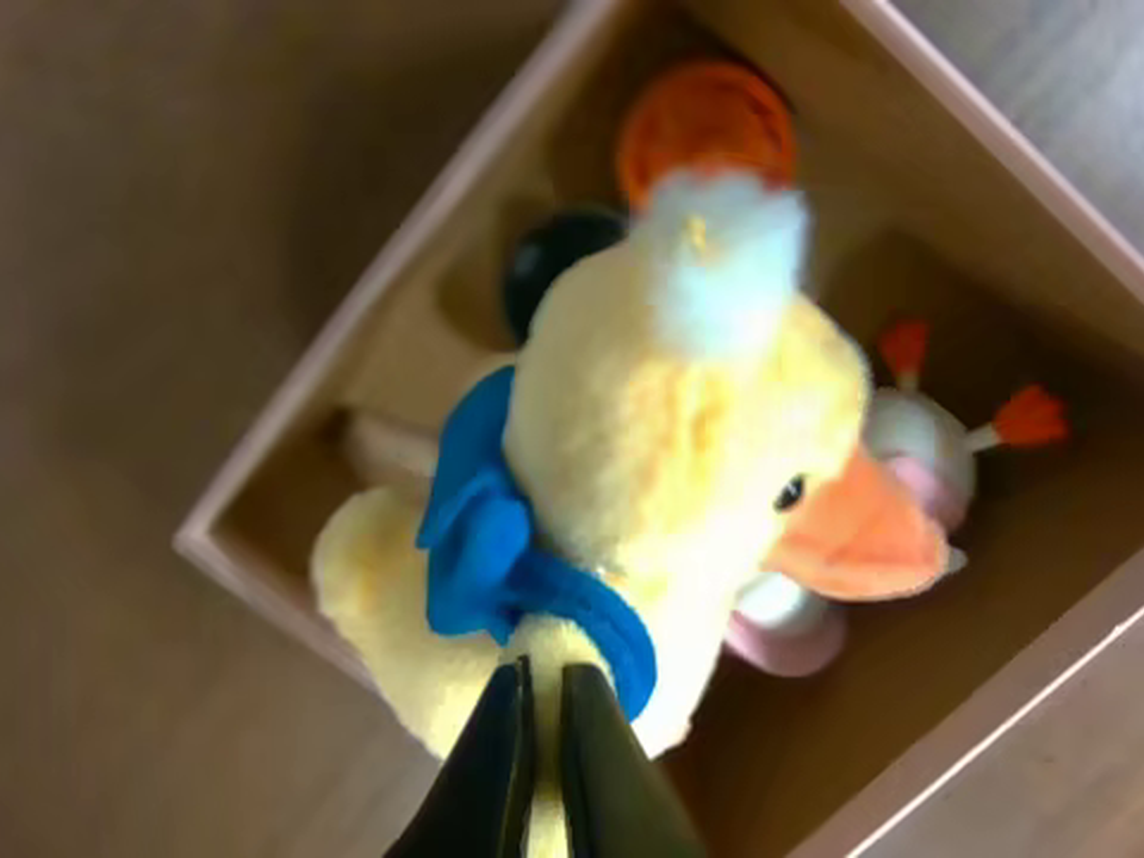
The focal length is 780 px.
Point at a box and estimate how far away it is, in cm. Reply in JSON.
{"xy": [863, 747], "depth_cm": 22.1}
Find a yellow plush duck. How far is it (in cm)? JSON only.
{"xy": [639, 444], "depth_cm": 9.8}
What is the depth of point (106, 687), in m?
0.32
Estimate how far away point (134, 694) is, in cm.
31.9
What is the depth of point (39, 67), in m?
0.26
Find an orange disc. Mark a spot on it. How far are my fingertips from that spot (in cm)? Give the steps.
Where the fingertips would meet: at (548, 705), depth ≈ 9.5 cm
Orange disc: at (709, 117), depth ≈ 23.3 cm
Ahead = object depth - fingertip depth = 23.3 - 9.5 = 13.8 cm
Right of the fingertips ≈ 4.7 cm
Down from the fingertips ≈ -12.8 cm
Straight-line distance = sqrt(ahead^2 + right^2 + down^2) = sqrt(13.8^2 + 4.7^2 + (-12.8)^2) = 19.4 cm
